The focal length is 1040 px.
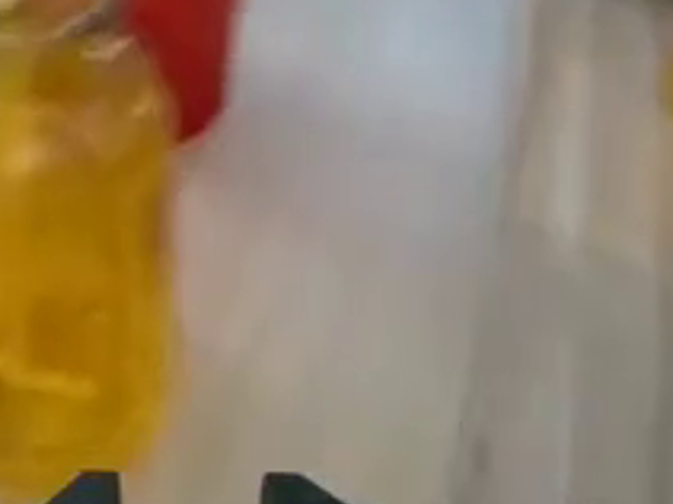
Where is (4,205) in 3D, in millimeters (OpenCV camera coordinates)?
(-54, -8, 165)

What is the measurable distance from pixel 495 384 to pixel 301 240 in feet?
0.630

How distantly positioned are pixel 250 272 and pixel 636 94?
0.383 m

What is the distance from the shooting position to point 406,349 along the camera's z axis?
0.872 ft

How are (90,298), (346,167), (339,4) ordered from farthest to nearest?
(339,4), (346,167), (90,298)

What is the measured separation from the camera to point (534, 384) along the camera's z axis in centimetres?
45.5

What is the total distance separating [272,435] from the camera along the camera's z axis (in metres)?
0.240

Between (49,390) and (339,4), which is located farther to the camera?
(339,4)

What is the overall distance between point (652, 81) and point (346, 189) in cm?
35.7

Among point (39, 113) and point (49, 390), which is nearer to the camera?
point (39, 113)

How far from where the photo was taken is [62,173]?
166 millimetres

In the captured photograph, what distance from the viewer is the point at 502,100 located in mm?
339

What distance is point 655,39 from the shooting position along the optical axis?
25.16 inches

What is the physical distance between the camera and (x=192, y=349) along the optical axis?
0.830 ft

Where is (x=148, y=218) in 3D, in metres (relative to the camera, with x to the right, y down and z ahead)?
(-0.034, -0.006, 0.184)

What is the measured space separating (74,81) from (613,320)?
36.6 centimetres

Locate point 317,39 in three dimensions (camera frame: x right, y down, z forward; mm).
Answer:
(-8, -67, 344)

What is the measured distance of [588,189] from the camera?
54.4cm

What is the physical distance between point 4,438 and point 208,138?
13.1 centimetres

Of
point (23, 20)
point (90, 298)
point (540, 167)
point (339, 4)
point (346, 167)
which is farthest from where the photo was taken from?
point (540, 167)

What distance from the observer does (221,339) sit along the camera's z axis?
0.256 metres
